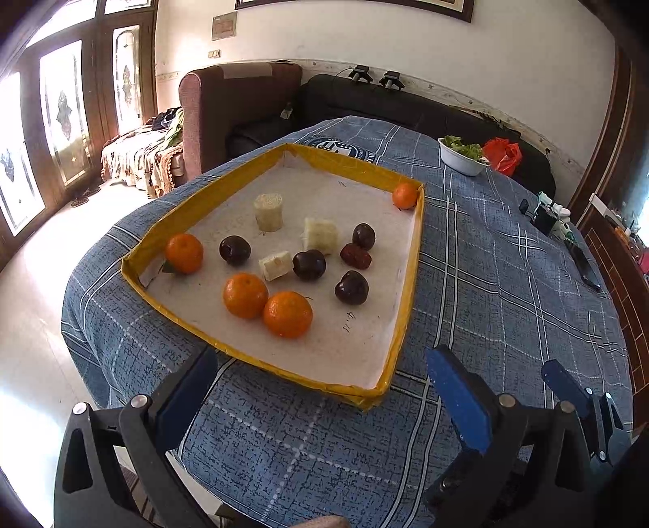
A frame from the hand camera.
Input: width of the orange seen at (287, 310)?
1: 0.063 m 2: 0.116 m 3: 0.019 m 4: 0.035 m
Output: 4: 0.035 m
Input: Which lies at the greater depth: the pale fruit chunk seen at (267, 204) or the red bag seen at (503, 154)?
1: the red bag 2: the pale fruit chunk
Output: 1: the red bag
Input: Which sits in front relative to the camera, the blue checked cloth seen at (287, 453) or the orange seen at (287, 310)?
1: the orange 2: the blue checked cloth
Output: 2: the blue checked cloth
